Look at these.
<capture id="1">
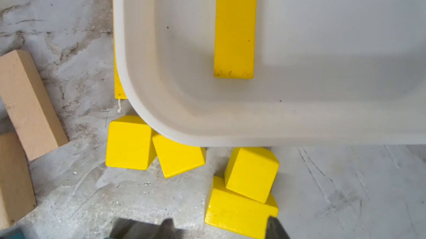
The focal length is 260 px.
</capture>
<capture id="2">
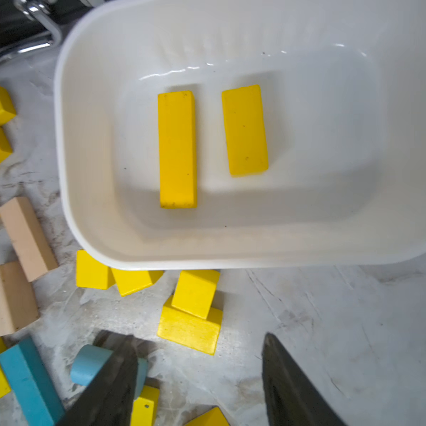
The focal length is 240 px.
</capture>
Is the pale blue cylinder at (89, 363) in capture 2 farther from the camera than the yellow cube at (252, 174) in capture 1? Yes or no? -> Yes
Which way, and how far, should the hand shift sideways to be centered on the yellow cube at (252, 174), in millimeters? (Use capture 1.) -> Right: 21 mm
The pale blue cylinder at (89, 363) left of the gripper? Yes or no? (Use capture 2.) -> Yes
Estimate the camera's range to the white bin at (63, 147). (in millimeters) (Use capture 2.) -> 160 mm
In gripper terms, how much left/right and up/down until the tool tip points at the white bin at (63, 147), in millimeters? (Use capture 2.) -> Left: 93 mm; up: 52 mm
